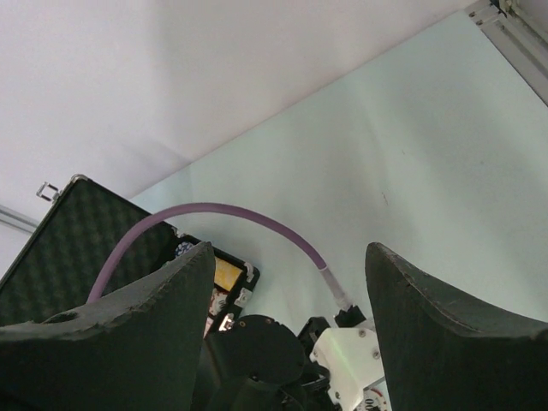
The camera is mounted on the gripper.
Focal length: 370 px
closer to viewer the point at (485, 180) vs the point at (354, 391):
The point at (354, 391)
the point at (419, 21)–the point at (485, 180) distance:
0.36 m
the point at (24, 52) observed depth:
0.65 m
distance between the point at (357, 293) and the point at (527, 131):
0.32 m
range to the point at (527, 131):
0.48 m
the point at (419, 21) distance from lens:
0.67 m
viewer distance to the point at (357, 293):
0.50 m
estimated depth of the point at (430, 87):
0.60 m
